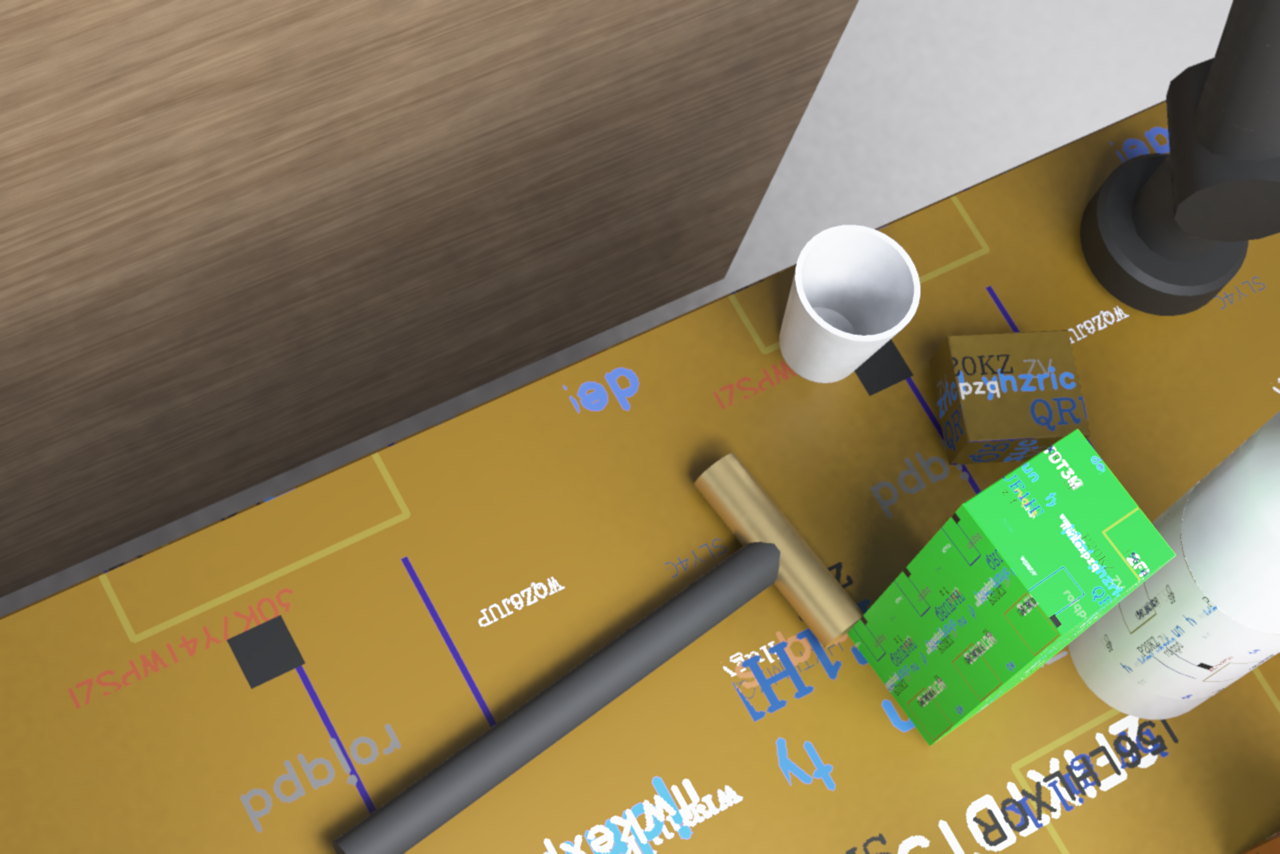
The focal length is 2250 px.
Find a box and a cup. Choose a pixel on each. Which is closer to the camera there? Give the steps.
Box: at (1008, 585), depth: about 100.3 cm
Cup: at (847, 298), depth: about 123.4 cm
Comparison: 100.3 < 123.4
Answer: box
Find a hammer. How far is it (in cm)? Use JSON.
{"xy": [625, 660], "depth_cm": 112.6}
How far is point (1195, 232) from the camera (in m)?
1.207
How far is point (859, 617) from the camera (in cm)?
115.8
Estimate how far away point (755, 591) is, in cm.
115.9
